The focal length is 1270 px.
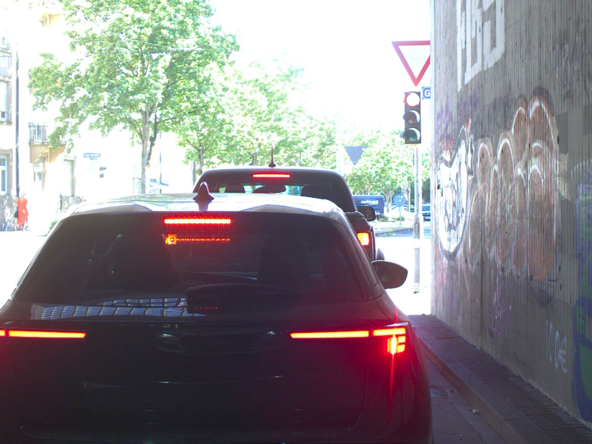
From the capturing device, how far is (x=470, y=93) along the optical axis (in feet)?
43.9

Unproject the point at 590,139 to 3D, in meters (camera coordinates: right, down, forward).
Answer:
(1.85, -0.52, 7.94)

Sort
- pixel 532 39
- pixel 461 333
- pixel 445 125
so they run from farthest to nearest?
1. pixel 445 125
2. pixel 461 333
3. pixel 532 39

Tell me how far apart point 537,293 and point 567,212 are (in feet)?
4.11

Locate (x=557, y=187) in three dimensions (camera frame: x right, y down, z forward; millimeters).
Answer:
(1856, -246, 8980)

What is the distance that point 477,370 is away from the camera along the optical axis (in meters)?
10.8

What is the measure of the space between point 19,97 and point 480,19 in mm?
50067

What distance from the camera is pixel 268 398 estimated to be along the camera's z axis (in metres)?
4.31

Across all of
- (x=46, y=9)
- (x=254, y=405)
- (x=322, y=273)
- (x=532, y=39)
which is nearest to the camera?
(x=254, y=405)

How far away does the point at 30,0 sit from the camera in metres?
61.0

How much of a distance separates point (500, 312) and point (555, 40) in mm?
3253

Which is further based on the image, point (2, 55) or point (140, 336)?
point (2, 55)

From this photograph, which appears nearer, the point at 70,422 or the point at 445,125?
the point at 70,422

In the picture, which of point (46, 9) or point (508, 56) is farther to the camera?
point (46, 9)

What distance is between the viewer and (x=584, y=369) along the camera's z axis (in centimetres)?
817

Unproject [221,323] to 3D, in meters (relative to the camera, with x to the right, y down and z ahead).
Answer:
(-0.26, 0.35, 4.41)

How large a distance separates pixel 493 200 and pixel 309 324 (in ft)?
24.7

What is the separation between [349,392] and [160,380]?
678mm

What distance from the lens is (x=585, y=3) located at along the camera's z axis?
7998 millimetres

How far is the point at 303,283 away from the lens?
4544 mm

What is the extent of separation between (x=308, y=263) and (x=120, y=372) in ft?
2.80

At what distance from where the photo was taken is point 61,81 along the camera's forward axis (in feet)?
183

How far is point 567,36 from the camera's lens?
8618 mm
